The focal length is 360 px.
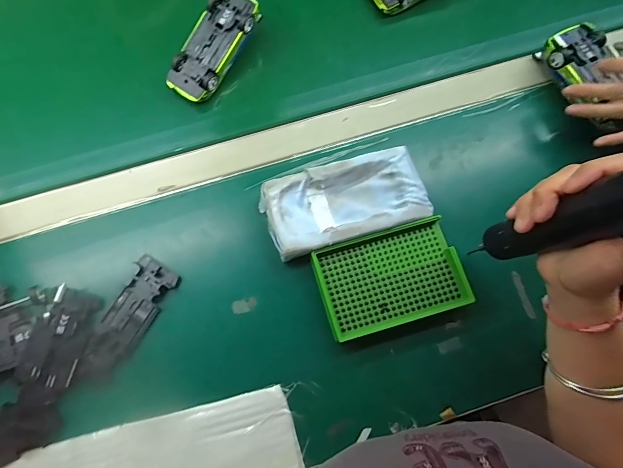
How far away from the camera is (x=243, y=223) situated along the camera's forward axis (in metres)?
0.383

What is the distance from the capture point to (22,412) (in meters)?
0.301

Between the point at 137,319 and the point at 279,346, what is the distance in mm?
144

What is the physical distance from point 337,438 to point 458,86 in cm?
40.6

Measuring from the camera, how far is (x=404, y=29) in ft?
1.680

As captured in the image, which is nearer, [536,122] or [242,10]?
[242,10]

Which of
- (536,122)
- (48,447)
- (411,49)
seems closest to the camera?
(48,447)

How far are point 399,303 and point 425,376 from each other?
0.074m

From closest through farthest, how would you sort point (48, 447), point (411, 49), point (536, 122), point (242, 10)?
point (48, 447) → point (242, 10) → point (536, 122) → point (411, 49)

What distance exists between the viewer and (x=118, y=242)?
36.3 centimetres

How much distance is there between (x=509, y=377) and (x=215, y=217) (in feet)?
1.094

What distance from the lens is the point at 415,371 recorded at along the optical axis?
1.209ft

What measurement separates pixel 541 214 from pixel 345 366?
0.697ft

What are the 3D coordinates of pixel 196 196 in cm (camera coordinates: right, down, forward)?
(-12.6, -4.1, 38.3)

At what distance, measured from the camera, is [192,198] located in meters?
0.381

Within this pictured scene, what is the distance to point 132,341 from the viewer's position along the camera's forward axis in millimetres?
338

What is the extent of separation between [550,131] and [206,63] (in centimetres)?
41.3

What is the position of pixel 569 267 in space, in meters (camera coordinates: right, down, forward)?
(0.182, 0.024, 0.281)

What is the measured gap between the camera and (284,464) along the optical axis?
334mm

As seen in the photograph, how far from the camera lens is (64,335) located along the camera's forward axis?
31.9cm

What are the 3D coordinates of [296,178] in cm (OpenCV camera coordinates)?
(-1.7, -5.7, 36.9)

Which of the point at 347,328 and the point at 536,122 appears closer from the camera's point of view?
the point at 347,328

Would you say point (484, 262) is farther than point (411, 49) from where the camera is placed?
No
